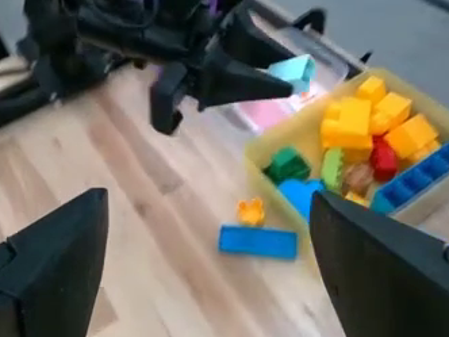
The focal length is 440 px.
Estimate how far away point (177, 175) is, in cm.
64.8
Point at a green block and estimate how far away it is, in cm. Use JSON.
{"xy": [333, 161], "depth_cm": 58.2}
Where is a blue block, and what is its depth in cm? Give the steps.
Pixel: (248, 240)
Endpoints: (219, 238), (297, 245)
Span in pixels = sqrt((297 - 219)^2 + (245 - 238)^2) = 78 px
Real span ≈ 9.7 cm
Distance = focal length * real span / span in pixels = 440 * 9.7 / 78 = 54.7 cm
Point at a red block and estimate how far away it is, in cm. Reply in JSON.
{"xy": [383, 157], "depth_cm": 57.2}
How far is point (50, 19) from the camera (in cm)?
68.2
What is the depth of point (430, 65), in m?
1.90
